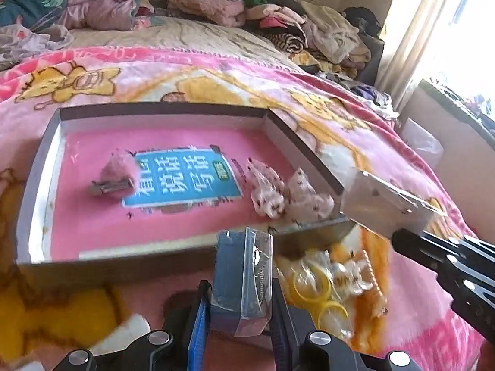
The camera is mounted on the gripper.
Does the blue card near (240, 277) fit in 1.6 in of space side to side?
Yes
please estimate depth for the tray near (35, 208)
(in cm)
About 17.3 cm
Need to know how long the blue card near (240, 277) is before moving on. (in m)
About 0.047 m
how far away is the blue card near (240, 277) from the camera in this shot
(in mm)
About 105 mm
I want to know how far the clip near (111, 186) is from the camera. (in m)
About 0.214 m
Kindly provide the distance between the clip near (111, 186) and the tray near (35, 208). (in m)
About 0.072 m
